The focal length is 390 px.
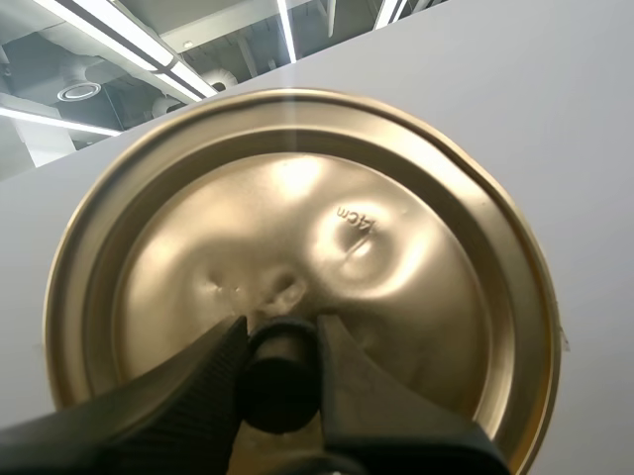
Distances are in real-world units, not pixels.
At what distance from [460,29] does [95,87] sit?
1.539 meters

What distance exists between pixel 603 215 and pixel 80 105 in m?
1.686

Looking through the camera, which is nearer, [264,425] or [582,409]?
[264,425]

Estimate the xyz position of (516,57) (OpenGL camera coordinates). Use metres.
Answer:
(0.166, 0.155, -0.330)

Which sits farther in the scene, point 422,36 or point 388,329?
point 422,36

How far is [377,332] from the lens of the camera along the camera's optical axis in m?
0.141

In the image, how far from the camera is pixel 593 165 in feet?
1.047

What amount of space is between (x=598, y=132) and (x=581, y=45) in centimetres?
7.9

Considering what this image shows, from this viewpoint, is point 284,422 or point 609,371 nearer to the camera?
point 284,422

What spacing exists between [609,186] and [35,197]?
466 millimetres

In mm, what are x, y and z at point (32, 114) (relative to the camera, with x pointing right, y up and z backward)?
(-1052, 442, -1375)

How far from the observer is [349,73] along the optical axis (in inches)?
12.82

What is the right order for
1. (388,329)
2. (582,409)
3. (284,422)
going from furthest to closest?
1. (582,409)
2. (388,329)
3. (284,422)

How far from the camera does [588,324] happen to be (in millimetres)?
315

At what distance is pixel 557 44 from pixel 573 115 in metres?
0.065

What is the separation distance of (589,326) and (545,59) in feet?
0.752

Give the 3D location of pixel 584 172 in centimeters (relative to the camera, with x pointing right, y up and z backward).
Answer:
(21.8, 5.4, -31.9)

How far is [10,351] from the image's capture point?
29.8cm

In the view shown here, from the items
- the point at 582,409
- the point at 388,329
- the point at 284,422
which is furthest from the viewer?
the point at 582,409

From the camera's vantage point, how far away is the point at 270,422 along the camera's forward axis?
0.111 metres

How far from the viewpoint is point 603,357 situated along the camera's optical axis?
31.4cm

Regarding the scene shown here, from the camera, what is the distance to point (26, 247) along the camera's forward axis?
298 mm

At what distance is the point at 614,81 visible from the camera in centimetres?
32.5
